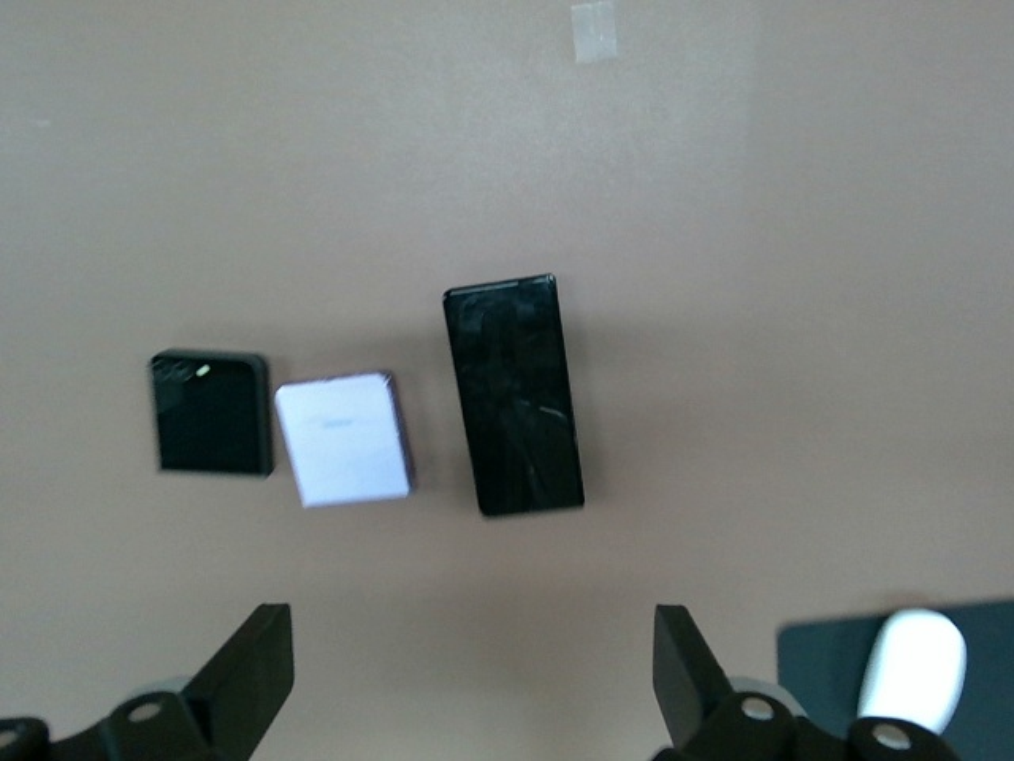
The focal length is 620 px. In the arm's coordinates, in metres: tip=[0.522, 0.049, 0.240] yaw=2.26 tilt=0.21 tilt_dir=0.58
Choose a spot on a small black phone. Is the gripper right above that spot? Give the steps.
Small black phone: pixel (504, 328)
Going straight down, the gripper lands at: (503, 377)
Offset right in the image ≈ 0.002 m
Offset up in the image ≈ 0.031 m
Image right, in the arm's axes = (cos(yaw), sin(yaw)) = (cos(2.26), sin(2.26)) = (-0.636, 0.772)
Image up, in the arm's axes = (-sin(yaw), cos(yaw)) = (-0.772, -0.636)
Move = offset right × image right + offset up × image up = 0.002 × (-0.636, 0.772) + 0.031 × (-0.772, -0.636) = (-0.025, -0.018) m
Target = tip + move = (0.522, 0.049) + (-0.025, -0.018) = (0.497, 0.031) m
Distance to move = √((-0.025)² + (-0.018)²) = 0.031 m
Lined up (within 0.02 m)? 0.031 ≥ 0.02, so no
